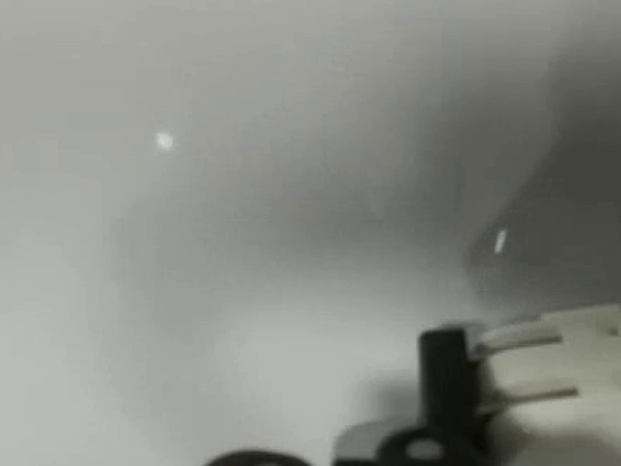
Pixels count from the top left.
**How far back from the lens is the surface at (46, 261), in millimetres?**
176 millimetres.

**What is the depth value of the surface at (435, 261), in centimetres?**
16.9 centimetres.

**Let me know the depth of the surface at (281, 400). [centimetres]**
18.9 centimetres.

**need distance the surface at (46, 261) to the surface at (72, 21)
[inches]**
1.7 inches.

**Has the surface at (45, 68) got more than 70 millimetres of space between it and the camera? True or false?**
True.

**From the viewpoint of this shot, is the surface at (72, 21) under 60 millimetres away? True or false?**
False.

